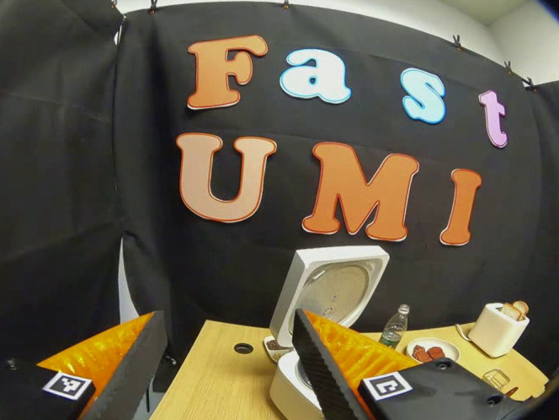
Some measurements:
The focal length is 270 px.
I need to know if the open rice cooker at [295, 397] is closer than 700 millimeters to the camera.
Yes.
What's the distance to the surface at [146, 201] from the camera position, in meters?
0.890 meters.
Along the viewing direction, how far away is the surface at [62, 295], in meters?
0.508 meters.
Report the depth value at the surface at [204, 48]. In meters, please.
0.781 meters.
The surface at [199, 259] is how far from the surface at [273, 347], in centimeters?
44.2 centimeters.
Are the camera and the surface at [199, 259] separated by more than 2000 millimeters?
No.
